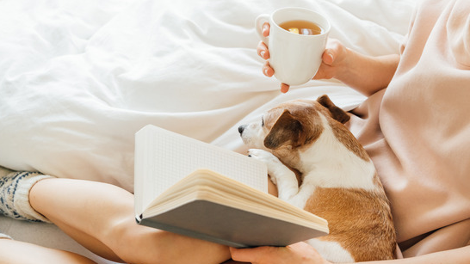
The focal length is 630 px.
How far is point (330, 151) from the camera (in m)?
0.903
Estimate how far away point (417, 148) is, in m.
0.838
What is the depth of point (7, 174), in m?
0.871
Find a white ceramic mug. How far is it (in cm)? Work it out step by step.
Location: (293, 46)
Edge pixels: (286, 7), (302, 83)
Size in the image = √((302 - 286)² + (83 - 7)²) = 78 px
Physical size ≈ 9.5 cm
Depth = focal length × physical size / size in the image = 630 × 9.5 / 78 = 76.7 cm
